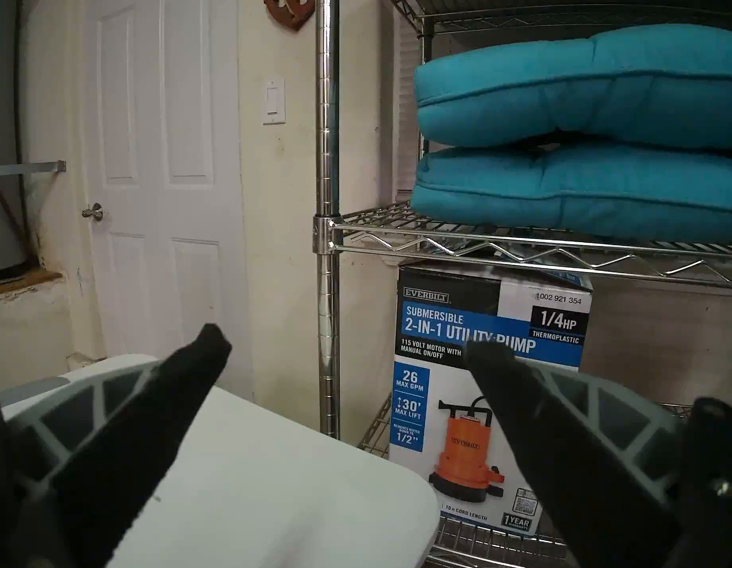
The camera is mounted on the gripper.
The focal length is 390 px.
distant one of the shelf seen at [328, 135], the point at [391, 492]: the shelf seen at [328, 135]
